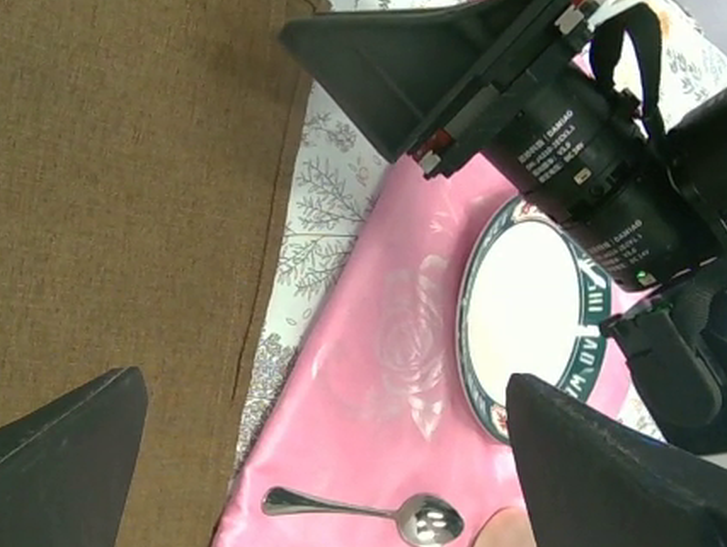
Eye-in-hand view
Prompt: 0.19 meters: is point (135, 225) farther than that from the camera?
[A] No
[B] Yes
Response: [B] Yes

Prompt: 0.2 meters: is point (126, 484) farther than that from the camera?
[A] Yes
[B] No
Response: [B] No

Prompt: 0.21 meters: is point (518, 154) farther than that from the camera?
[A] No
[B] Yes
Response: [B] Yes

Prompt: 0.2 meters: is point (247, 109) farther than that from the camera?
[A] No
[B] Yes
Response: [B] Yes

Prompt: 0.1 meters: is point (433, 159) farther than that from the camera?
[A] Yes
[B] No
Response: [A] Yes

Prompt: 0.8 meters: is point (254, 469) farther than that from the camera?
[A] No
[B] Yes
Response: [A] No

